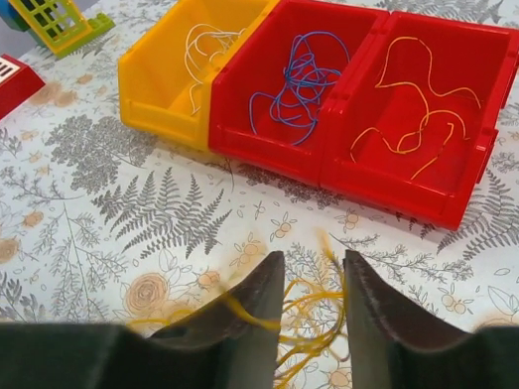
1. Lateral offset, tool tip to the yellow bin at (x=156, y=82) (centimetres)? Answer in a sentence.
The side offset from the fingertips to the yellow bin at (x=156, y=82) works out to 18.0 cm to the left.
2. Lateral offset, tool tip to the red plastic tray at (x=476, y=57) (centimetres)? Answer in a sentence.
The side offset from the fingertips to the red plastic tray at (x=476, y=57) works out to 14.7 cm to the right.
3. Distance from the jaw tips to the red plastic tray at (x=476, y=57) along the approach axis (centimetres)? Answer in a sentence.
Projected onto the approach axis, the distance from the fingertips to the red plastic tray at (x=476, y=57) comes to 25.6 cm.
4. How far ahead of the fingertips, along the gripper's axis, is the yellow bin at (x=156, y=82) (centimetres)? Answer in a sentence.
Counting only the direction the gripper points, the yellow bin at (x=156, y=82) is ahead of the jaw tips by 30.7 cm.
